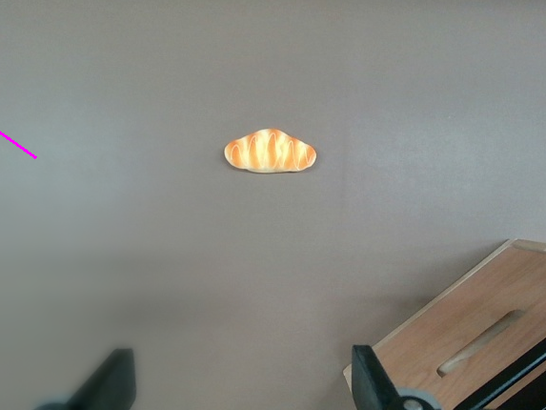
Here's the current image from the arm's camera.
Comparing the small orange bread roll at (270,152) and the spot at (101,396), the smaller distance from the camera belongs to the spot at (101,396).
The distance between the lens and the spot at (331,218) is 22.0 inches.
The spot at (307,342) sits 22.2 inches from the camera.
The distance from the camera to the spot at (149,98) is 21.8 inches.
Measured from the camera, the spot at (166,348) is 22.2 inches away.
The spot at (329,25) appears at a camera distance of 21.8 inches.
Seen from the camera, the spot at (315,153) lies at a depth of 21.5 inches.
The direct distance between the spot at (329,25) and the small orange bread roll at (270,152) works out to 8.3 inches.
